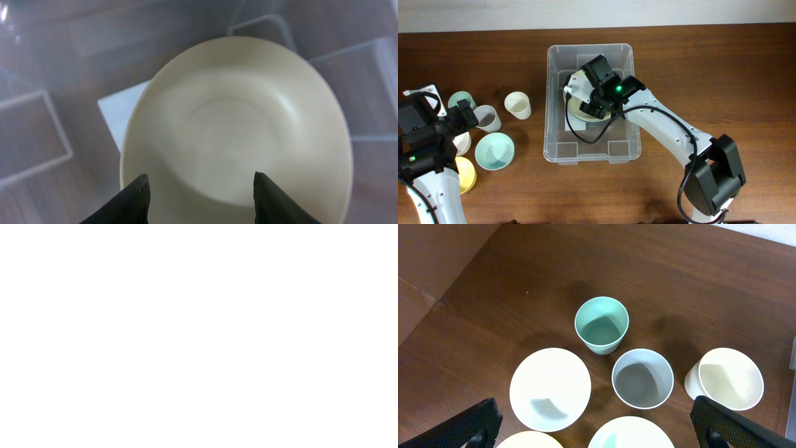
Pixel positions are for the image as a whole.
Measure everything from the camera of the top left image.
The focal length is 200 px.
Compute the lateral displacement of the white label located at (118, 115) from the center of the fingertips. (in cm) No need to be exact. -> 9 cm left
